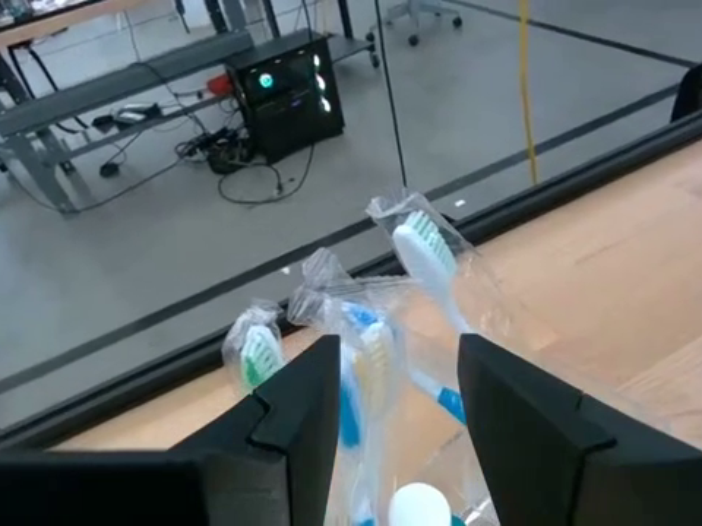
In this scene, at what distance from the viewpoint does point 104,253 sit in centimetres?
205.9

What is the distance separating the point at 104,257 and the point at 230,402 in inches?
77.18

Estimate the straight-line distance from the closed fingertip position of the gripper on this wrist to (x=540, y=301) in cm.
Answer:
26.9

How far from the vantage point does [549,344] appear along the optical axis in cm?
31.8

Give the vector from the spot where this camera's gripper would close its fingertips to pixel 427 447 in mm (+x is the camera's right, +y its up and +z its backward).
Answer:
(35, -90, -172)

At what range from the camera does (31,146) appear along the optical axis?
2216 mm

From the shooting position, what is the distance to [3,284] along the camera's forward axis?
2.04 m

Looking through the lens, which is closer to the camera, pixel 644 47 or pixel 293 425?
pixel 293 425

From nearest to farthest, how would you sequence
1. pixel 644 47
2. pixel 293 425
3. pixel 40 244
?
pixel 293 425
pixel 40 244
pixel 644 47

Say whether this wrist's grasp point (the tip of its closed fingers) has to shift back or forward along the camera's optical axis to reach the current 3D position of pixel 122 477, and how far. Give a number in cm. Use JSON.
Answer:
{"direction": "back", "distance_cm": 7.4}

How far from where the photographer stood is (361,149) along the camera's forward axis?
2284mm

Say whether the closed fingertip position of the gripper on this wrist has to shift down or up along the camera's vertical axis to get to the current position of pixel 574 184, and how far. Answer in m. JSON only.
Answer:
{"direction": "up", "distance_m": 0.089}

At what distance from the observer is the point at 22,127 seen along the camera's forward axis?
2096 millimetres

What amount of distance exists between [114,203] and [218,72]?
88.4 centimetres

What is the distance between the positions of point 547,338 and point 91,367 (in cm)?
161.4

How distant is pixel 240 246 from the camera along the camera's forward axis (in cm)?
189.7

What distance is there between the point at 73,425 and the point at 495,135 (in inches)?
83.57

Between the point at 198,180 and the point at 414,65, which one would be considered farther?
the point at 414,65

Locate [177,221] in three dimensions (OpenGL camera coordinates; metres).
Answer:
(-0.780, 0.187, -2.135)

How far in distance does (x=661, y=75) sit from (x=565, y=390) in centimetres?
278.2

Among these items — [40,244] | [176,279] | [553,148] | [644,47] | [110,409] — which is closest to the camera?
[110,409]

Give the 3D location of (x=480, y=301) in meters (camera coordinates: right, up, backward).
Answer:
(0.097, -0.029, -0.353)

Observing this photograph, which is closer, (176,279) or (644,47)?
(176,279)

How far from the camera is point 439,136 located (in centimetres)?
223.7

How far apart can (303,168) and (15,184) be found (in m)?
1.83

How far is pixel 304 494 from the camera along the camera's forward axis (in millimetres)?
69

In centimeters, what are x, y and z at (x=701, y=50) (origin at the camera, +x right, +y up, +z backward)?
(176.1, 107.0, -235.9)
